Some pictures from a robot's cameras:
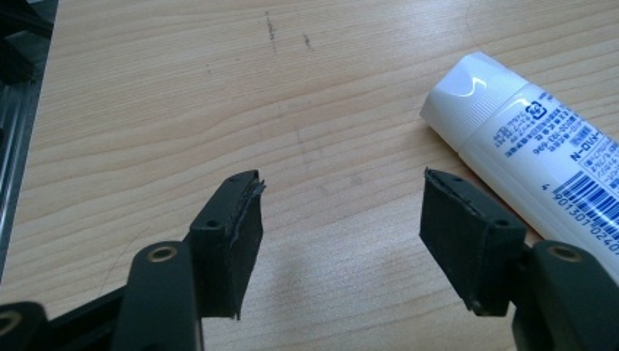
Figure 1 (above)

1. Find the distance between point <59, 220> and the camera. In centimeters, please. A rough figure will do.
16
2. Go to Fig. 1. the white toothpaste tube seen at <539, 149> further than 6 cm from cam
Yes.
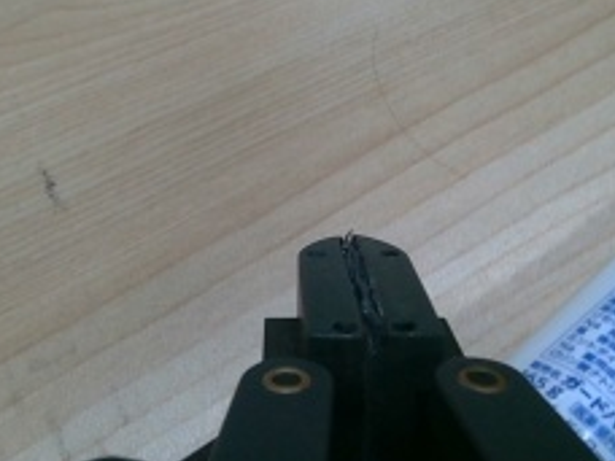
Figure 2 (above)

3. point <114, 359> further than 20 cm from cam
No.
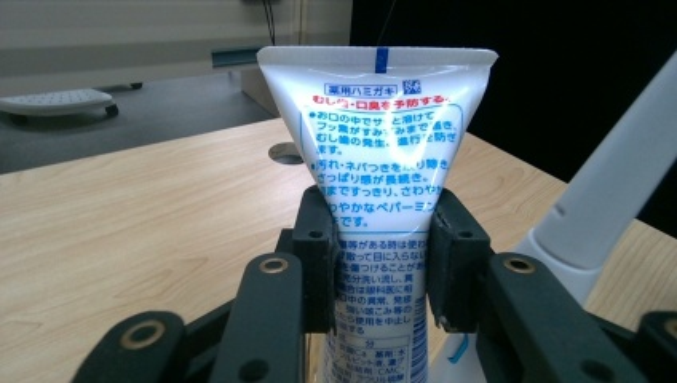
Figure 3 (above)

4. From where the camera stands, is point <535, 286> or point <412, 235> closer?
point <535, 286>
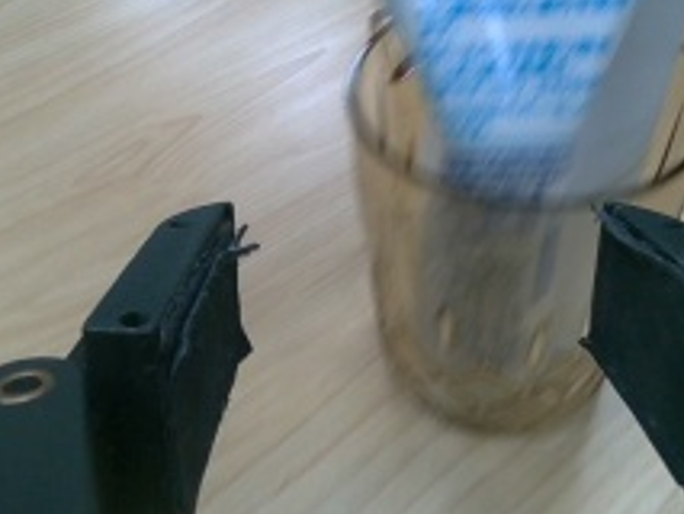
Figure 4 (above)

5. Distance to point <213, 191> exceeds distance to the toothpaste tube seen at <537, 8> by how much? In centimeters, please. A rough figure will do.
15
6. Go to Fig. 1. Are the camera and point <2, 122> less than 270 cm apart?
Yes.
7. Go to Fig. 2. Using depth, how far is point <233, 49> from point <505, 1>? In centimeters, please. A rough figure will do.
9
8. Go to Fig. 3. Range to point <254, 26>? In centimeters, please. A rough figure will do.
130
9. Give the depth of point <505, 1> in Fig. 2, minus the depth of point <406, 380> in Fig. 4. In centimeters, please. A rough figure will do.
-3
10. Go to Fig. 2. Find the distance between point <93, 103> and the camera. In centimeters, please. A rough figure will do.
18
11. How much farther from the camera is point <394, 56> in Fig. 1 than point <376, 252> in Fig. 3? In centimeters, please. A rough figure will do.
10
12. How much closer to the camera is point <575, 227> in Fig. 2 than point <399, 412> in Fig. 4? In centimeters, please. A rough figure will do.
6
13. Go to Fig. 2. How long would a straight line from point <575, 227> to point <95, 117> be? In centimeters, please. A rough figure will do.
14
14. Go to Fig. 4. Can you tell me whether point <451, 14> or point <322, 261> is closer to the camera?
point <451, 14>
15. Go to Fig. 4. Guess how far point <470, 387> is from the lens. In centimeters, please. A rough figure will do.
20
